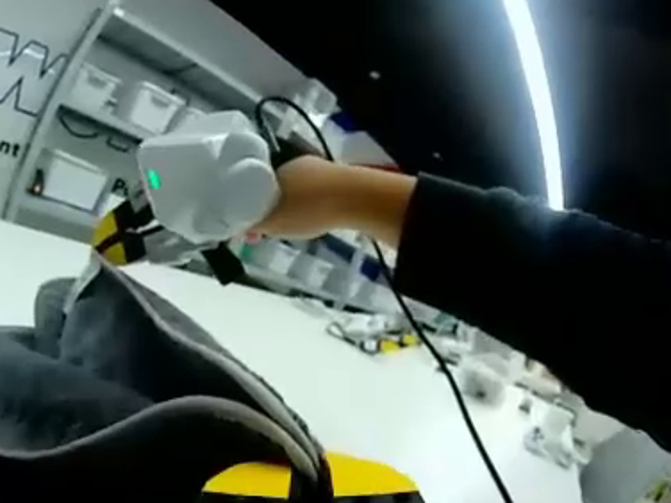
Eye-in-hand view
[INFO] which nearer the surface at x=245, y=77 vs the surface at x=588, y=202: surface at x=245, y=77
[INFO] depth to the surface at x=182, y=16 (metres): 2.34
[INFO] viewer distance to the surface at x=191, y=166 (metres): 0.19
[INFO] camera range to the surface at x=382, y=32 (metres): 2.67
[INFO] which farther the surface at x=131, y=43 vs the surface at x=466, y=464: surface at x=131, y=43
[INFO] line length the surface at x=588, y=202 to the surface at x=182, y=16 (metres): 4.61
